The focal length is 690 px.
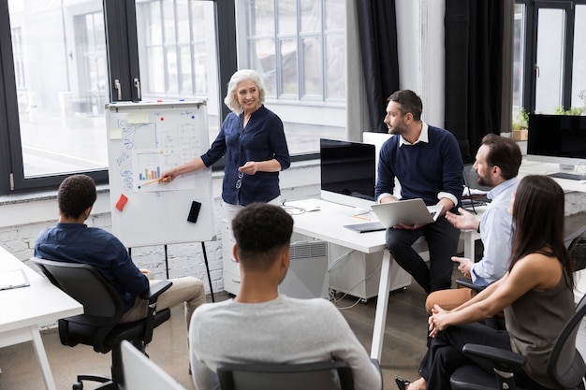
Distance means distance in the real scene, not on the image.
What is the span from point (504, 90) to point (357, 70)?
1.60 meters

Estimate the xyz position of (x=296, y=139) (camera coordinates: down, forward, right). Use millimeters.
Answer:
(-434, 5406, 26)

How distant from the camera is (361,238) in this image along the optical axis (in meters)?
3.54

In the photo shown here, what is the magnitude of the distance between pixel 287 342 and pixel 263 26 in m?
3.83

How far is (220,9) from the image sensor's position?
188 inches

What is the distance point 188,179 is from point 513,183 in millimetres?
1946

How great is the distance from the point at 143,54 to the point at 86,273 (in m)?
2.24

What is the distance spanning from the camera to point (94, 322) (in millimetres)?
2893

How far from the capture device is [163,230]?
404 centimetres

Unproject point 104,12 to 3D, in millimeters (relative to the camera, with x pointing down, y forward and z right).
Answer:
(-1155, 4352, -1193)

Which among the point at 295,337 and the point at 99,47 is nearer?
the point at 295,337

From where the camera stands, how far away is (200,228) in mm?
4098

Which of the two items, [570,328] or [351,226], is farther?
[351,226]

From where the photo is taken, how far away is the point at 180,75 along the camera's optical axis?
4.83m

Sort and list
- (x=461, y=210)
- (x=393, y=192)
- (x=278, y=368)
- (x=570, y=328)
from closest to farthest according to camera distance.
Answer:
(x=278, y=368) < (x=570, y=328) < (x=461, y=210) < (x=393, y=192)

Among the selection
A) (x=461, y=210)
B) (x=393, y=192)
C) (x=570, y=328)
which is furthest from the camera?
(x=393, y=192)

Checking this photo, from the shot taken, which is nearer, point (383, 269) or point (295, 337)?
point (295, 337)

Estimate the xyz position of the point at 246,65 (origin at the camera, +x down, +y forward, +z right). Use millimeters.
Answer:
(-958, 5102, -344)

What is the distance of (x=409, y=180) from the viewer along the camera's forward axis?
383cm

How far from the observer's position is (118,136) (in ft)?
13.0

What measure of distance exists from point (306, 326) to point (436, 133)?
2279mm

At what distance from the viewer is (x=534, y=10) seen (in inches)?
264

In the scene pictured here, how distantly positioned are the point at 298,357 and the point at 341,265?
2890 mm
